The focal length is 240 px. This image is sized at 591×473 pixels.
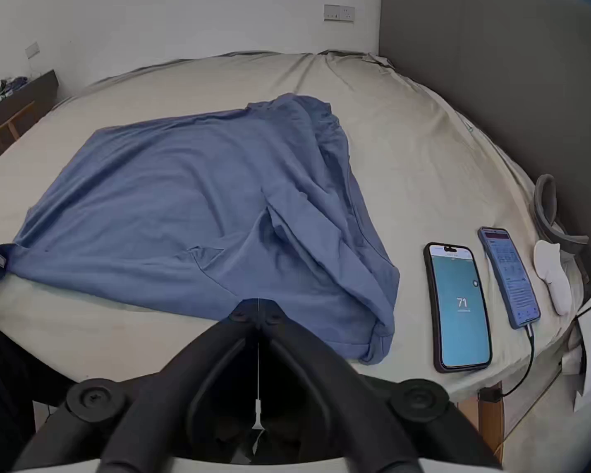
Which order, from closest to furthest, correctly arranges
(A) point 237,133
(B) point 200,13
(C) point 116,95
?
(A) point 237,133 → (C) point 116,95 → (B) point 200,13

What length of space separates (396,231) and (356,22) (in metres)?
1.366

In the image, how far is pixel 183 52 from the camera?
3.221 ft

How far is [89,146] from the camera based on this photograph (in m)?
0.407

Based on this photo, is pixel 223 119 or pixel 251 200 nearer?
pixel 251 200

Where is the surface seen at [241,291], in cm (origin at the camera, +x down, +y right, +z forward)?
(5.5, -5.2, 22.3)

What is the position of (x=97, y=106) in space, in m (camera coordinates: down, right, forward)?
(-0.517, -0.796, 0.616)

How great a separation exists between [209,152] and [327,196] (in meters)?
0.233

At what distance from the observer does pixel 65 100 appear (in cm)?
77.8

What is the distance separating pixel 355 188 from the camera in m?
0.323

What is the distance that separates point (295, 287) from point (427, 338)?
0.503ft

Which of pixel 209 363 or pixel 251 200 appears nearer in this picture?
pixel 209 363

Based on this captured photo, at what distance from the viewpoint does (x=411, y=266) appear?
0.269 meters

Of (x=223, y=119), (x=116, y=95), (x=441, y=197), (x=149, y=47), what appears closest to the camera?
(x=441, y=197)

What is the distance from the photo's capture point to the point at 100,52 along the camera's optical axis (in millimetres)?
806

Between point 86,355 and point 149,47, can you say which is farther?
point 149,47

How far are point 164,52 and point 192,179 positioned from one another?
1.316 metres

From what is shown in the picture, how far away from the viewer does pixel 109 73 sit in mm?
942

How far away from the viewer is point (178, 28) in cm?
85.1

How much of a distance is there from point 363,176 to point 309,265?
0.679 ft

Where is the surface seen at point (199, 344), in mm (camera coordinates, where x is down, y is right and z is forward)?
(39, -32, 74)

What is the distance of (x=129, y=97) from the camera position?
632mm
